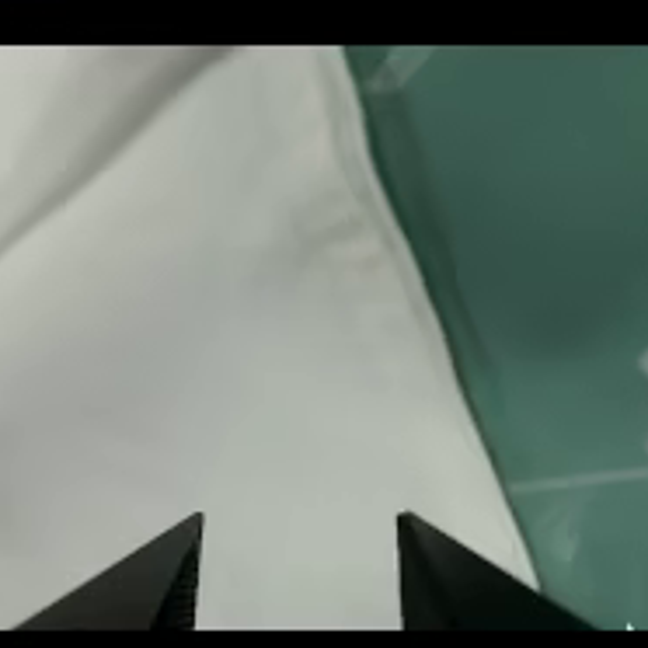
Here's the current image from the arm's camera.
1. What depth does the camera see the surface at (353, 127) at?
0.204 metres
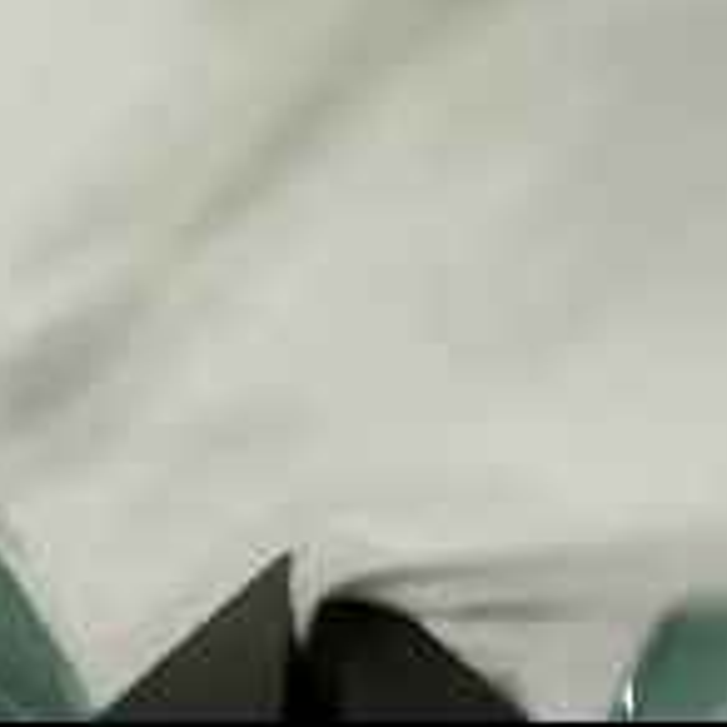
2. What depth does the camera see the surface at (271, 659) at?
0.148 metres
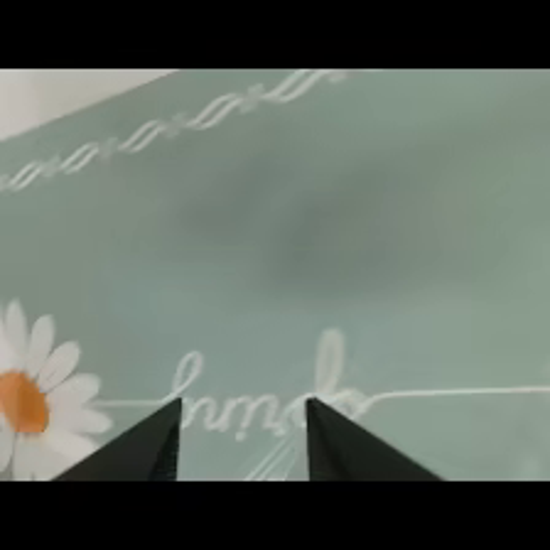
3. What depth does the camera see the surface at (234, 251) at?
0.222 metres
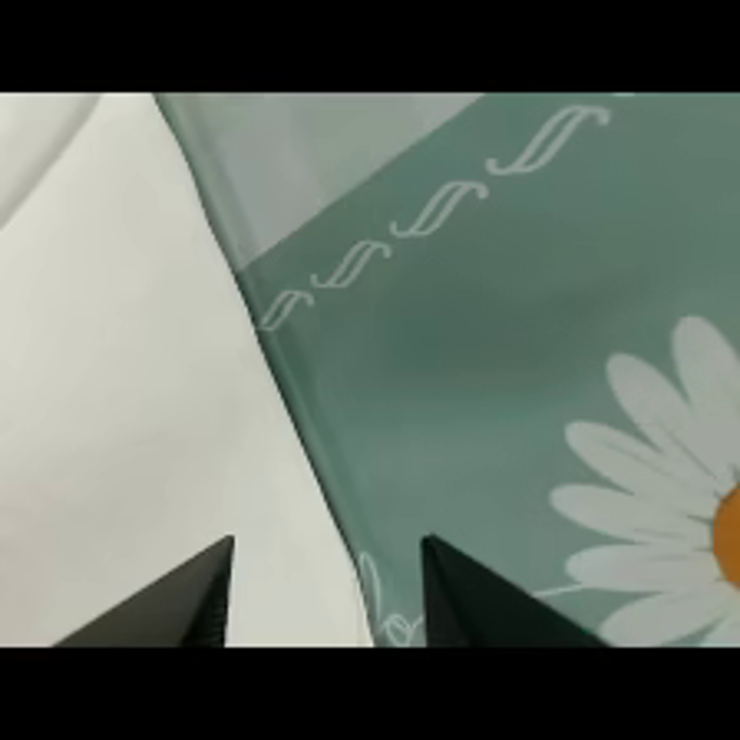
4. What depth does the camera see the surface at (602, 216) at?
0.187 metres
